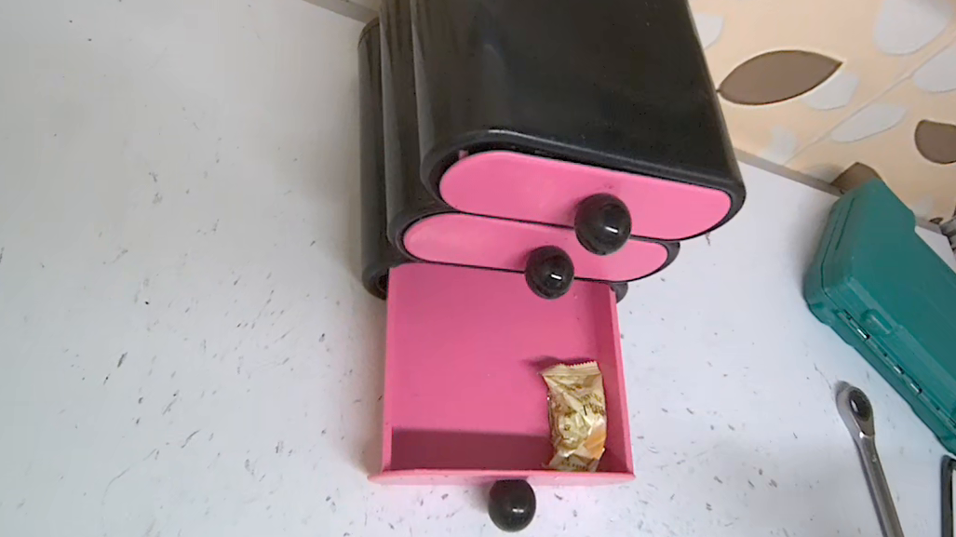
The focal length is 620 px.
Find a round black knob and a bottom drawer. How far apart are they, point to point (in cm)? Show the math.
Round black knob: at (600, 218), depth ≈ 33.1 cm
Bottom drawer: at (477, 338), depth ≈ 43.9 cm
Difference in the image plane ≈ 10.0 cm
Depth difference = 43.9 - 33.1 = 10.8 cm
Straight-line distance = sqrt(difference in the image plane^2 + depth difference^2) = sqrt(10.0^2 + 10.8^2) = 14.7 cm
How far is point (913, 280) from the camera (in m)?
0.636
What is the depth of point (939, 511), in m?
0.592
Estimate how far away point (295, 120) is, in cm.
45.6
